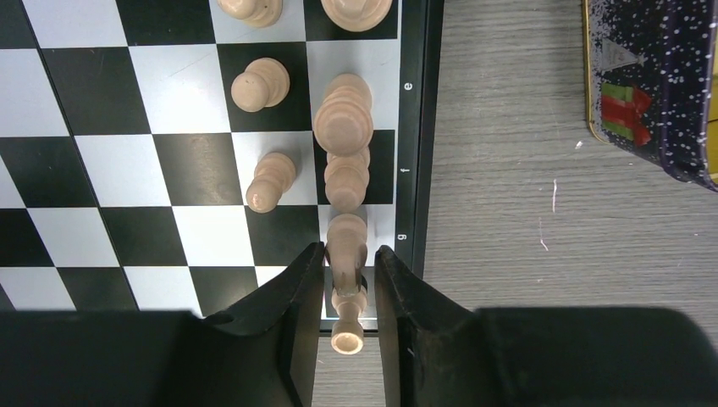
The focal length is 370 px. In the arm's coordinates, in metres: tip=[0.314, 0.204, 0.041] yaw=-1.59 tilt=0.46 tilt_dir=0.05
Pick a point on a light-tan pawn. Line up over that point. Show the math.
Light-tan pawn: at (275, 171)
Where the gripper would land: (347, 252)
Offset right in the picture ≈ -0.026 m
Offset up in the picture ≈ 0.035 m
Picture right, in the arm's axes = (cos(yaw), sin(yaw)) = (cos(-1.59), sin(-1.59)) = (-0.019, -1.000)
Picture up, in the arm's axes = (-sin(yaw), cos(yaw)) = (1.000, -0.019)
Move = offset right × picture right + offset up × picture up = -0.026 × (-0.019, -1.000) + 0.035 × (1.000, -0.019) = (0.035, 0.025) m
Target = tip + move = (0.314, 0.204) + (0.035, 0.025) = (0.349, 0.229) m
Distance to move = √(0.035² + 0.025²) = 0.043 m
Lined up already (within 0.02 m)? 0.043 ≥ 0.02, so no
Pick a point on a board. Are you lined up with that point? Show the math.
Board: at (133, 233)
Where the gripper would land: (347, 252)
Offset right in the picture ≈ -0.097 m
Offset up in the picture ≈ 0.000 m
Picture right, in the arm's axes = (cos(yaw), sin(yaw)) = (cos(-1.59), sin(-1.59)) = (-0.019, -1.000)
Picture up, in the arm's axes = (-sin(yaw), cos(yaw)) = (1.000, -0.019)
Move = offset right × picture right + offset up × picture up = -0.097 × (-0.019, -1.000) + 0.000 × (1.000, -0.019) = (0.002, 0.097) m
Target = tip + move = (0.314, 0.204) + (0.002, 0.097) = (0.316, 0.301) m
Distance to move = √(0.002² + 0.097²) = 0.097 m
Lined up (within 0.02 m)? 0.097 ≥ 0.02, so no
